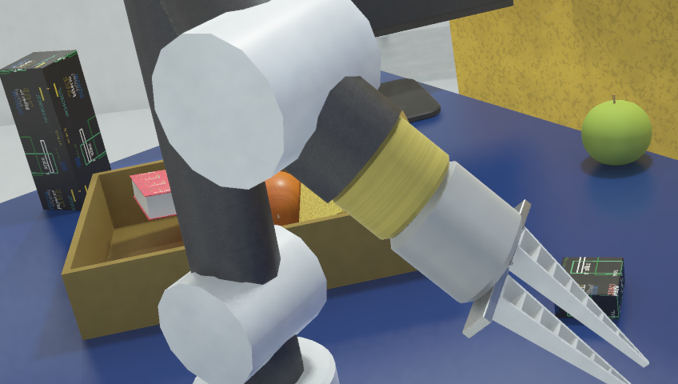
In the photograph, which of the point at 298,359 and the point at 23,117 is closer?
the point at 298,359

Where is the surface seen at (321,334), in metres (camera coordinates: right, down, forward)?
(-0.017, 0.131, 0.934)

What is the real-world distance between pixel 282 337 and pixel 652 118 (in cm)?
80.4

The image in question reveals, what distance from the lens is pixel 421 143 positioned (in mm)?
579

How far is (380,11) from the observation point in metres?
1.404

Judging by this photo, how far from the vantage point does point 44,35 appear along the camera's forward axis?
14.086 ft

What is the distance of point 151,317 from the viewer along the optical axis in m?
0.999

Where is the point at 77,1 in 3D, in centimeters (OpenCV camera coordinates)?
(-109.1, -79.4, 420.5)

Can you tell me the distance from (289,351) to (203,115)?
11.56 inches

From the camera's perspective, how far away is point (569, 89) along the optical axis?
1.514m

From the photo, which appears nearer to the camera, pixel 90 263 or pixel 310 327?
pixel 310 327

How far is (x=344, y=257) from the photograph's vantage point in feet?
3.269

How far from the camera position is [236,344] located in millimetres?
747

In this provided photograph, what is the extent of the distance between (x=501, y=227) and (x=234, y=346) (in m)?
0.254

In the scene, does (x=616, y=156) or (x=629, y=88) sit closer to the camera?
(x=616, y=156)

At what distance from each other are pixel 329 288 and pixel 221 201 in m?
0.307

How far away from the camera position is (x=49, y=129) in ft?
4.156
